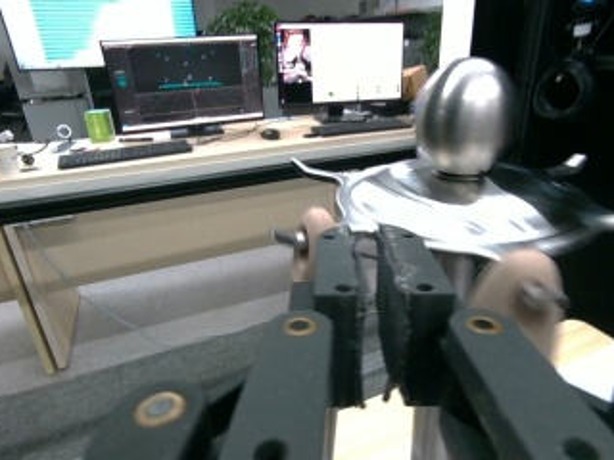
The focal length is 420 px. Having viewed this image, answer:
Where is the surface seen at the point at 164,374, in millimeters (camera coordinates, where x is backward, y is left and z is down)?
(-1578, 529, 539)

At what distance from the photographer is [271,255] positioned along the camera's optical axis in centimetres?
242.1

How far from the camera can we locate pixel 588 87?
1154mm

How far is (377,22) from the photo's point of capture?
187.0cm

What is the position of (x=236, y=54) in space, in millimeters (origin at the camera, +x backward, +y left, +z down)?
(-1801, 297, -753)

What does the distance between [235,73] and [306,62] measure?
0.317 metres

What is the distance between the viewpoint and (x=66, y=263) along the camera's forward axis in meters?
1.498

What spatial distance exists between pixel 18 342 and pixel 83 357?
0.340m

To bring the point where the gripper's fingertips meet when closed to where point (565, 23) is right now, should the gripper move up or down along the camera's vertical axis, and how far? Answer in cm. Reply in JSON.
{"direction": "up", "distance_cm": 60.3}

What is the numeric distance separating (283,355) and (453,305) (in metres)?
0.036

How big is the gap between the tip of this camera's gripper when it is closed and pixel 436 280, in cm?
3.1

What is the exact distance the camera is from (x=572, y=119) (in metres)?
1.218

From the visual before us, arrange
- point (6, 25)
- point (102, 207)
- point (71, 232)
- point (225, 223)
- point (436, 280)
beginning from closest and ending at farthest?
point (436, 280), point (102, 207), point (71, 232), point (225, 223), point (6, 25)

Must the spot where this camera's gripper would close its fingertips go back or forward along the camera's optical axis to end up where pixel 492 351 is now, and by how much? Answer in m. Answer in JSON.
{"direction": "back", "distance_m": 0.049}

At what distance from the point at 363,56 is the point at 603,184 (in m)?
1.160

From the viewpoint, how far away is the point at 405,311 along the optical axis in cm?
8.1

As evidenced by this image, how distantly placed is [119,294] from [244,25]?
2999 mm

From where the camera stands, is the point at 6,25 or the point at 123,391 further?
the point at 6,25

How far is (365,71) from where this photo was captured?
1.948m

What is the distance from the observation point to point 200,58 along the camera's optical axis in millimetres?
1758

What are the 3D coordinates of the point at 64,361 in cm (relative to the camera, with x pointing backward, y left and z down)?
(-164.6, 92.9, 50.5)

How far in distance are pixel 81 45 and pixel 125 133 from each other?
3.121 metres

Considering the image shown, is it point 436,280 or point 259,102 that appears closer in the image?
point 436,280

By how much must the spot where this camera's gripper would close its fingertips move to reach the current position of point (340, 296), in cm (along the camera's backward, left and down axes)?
(3.1, 1.0, 0.5)

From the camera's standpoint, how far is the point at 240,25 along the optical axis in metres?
4.048

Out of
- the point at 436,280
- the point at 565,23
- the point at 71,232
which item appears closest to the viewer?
the point at 436,280

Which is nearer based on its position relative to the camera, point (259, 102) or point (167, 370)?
point (167, 370)
